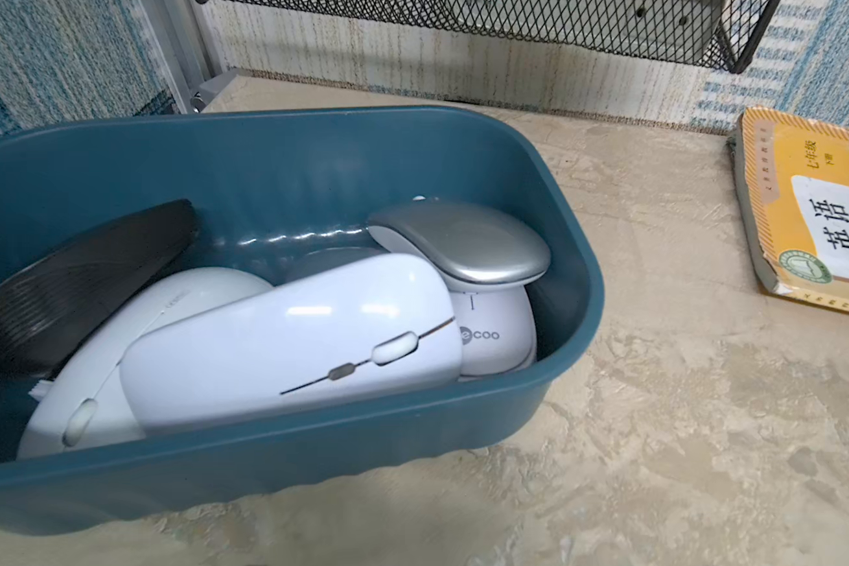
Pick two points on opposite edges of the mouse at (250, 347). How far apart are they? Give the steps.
Actual span ≈ 10.5 cm
Edges: (120, 371), (453, 312)
Span in the image = √((453 − 120)² + (371 − 312)²) = 338 px
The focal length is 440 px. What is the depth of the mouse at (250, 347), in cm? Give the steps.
Distance from the camera = focal length × actual span / span in the image = 440 × 10.5 / 338 = 13.7 cm
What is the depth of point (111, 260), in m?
0.178
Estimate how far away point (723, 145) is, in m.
0.351
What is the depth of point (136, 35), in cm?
33.1
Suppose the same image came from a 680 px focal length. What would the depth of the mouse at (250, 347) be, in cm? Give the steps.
Distance from the camera = focal length × actual span / span in the image = 680 × 10.5 / 338 = 21.1 cm
